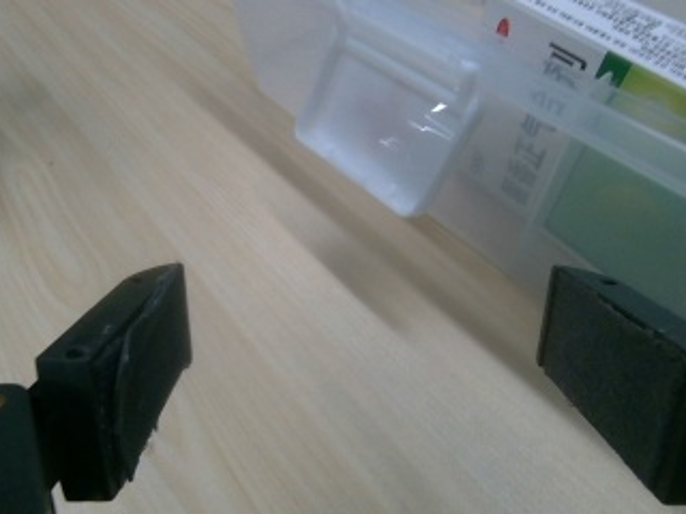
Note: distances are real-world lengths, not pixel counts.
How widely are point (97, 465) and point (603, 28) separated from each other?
7.03 inches

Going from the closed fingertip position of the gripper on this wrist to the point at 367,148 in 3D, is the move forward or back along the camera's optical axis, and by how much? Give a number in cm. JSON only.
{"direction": "forward", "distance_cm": 6.5}

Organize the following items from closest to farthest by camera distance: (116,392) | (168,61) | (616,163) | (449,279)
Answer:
(116,392) < (616,163) < (449,279) < (168,61)

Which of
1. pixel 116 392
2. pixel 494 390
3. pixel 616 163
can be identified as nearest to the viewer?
pixel 116 392

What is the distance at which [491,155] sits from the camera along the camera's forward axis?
17.9 centimetres

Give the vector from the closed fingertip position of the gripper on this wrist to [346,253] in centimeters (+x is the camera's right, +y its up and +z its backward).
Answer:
(-0.2, 0.8, -11.6)

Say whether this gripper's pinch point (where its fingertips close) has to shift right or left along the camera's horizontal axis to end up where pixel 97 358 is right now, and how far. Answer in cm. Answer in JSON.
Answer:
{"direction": "left", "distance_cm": 3.7}

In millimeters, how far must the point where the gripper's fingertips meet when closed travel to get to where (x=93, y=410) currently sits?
65

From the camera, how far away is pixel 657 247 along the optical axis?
0.487 ft

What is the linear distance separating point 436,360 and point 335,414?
48mm

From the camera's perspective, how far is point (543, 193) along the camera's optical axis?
0.171 m

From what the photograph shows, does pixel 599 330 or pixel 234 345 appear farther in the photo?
pixel 234 345

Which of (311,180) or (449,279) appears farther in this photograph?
(311,180)

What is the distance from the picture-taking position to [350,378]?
196 mm

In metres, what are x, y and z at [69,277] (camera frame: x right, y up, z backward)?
(-0.140, -0.011, -0.232)

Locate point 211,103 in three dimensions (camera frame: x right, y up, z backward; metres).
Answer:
(-0.085, 0.098, -0.294)

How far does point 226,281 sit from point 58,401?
16.4 cm

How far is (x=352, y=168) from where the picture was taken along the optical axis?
18.1 centimetres

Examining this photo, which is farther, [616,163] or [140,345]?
[616,163]

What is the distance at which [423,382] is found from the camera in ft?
0.635

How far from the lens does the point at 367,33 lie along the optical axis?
0.536 ft

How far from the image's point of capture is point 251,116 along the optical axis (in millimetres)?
285

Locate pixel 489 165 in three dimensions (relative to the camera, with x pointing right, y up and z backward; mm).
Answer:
(57, 35, -184)

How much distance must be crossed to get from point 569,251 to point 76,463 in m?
0.171

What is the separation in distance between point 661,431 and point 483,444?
0.118 metres

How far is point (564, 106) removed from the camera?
13.5cm

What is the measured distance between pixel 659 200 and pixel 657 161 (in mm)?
19
